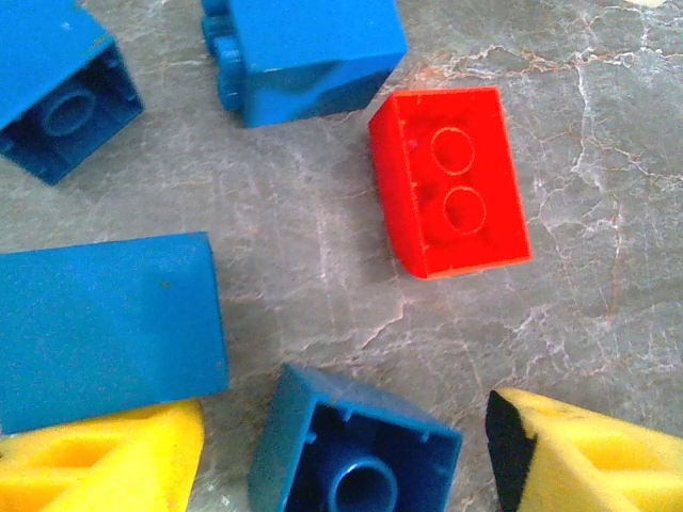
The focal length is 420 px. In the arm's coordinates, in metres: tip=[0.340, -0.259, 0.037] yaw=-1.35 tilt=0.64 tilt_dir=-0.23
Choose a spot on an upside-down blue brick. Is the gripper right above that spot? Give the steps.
Upside-down blue brick: pixel (358, 464)
Where the gripper would land: (341, 412)
Error right in the picture ≈ -0.001 m
Error up in the picture ≈ -0.007 m
Picture right, in the arm's axes = (cos(yaw), sin(yaw)) = (cos(-1.35), sin(-1.35)) = (0.219, -0.976)
Picture up, in the arm's axes = (-sin(yaw), cos(yaw)) = (0.976, 0.219)
Move = error right · picture right + error up · picture up = -0.001 · (0.219, -0.976) + (-0.007) · (0.976, 0.219) = (-0.007, -0.001) m
New position = tip + move = (0.340, -0.259) + (-0.007, -0.001) = (0.333, -0.260) m
Length of the move = √((-0.007)² + (-0.001)²) = 0.007 m
Lined up (within 0.02 m)? 0.007 < 0.02, so yes
